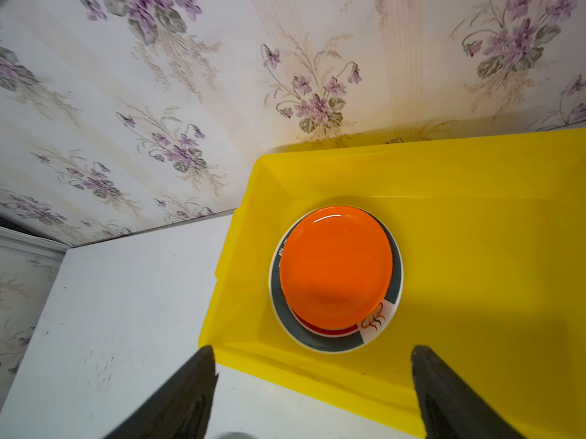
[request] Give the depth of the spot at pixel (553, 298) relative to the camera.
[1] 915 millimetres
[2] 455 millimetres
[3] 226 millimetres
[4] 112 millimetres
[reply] 3
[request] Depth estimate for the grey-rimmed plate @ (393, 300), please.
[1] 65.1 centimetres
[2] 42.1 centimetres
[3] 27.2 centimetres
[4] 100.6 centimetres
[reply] 3
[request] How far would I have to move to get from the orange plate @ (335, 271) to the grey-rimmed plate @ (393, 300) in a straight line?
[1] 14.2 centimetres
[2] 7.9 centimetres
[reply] 2
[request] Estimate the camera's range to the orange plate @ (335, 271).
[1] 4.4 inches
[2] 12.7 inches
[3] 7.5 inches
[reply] 2
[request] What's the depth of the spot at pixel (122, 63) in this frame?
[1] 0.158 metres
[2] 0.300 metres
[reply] 2
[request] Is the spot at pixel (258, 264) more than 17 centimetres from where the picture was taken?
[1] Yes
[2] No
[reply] 1
